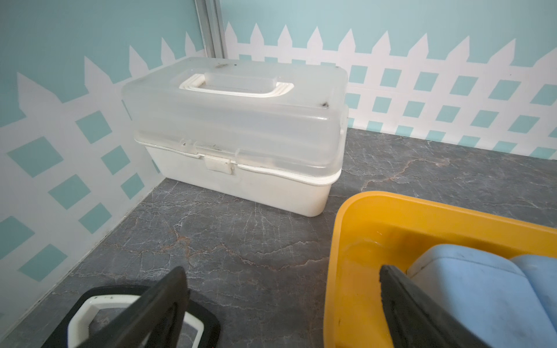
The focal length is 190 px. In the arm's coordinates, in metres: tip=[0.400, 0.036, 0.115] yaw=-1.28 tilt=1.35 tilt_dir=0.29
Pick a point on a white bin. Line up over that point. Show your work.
White bin: pixel (240, 126)
Where the gripper would land: (280, 335)
Offset right in the picture ~ -0.038 m
Offset up in the picture ~ 0.125 m
Picture right, in the arm's axes = (cos(yaw), sin(yaw)) = (cos(-1.28), sin(-1.28)) = (0.287, -0.958)
Picture up, in the arm's axes = (-sin(yaw), cos(yaw)) = (0.958, 0.287)
Move = offset right * picture right + offset up * picture up = -0.038 * (0.287, -0.958) + 0.125 * (0.958, 0.287) = (0.109, 0.072) m
Goal = tip + move = (0.400, 0.036) + (0.109, 0.072) = (0.509, 0.108) m
Distance to move = sqrt(0.109**2 + 0.072**2) = 0.131 m
Lined up to begin with (within 0.02 m)? 0.131 >= 0.02, so no
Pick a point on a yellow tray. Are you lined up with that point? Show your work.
Yellow tray: pixel (387, 226)
Where the gripper would land: (280, 335)
Offset right in the picture ~ 0.111 m
Offset up in the picture ~ 0.079 m
Picture right, in the arm's axes = (cos(yaw), sin(yaw)) = (cos(-1.28), sin(-1.28)) = (0.287, -0.958)
Picture up, in the arm's axes = (-sin(yaw), cos(yaw)) = (0.958, 0.287)
Move = offset right * picture right + offset up * picture up = 0.111 * (0.287, -0.958) + 0.079 * (0.958, 0.287) = (0.108, -0.084) m
Goal = tip + move = (0.400, 0.036) + (0.108, -0.084) = (0.508, -0.048) m
Distance to move = sqrt(0.108**2 + (-0.084)**2) = 0.137 m
Lined up (within 0.02 m)? 0.137 >= 0.02, so no
